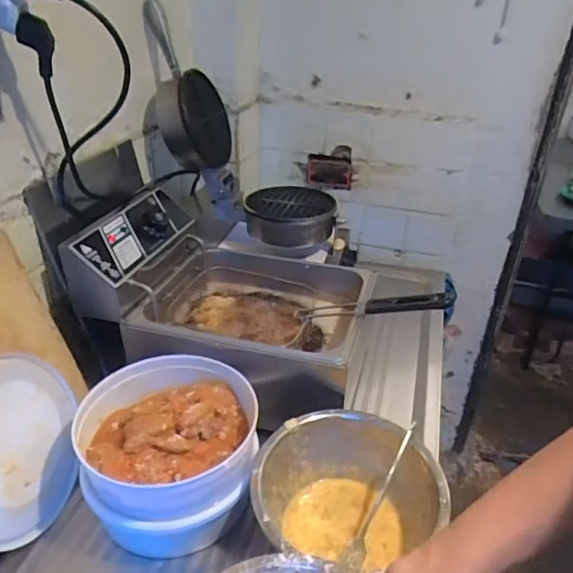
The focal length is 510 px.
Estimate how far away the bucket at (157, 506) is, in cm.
62.7
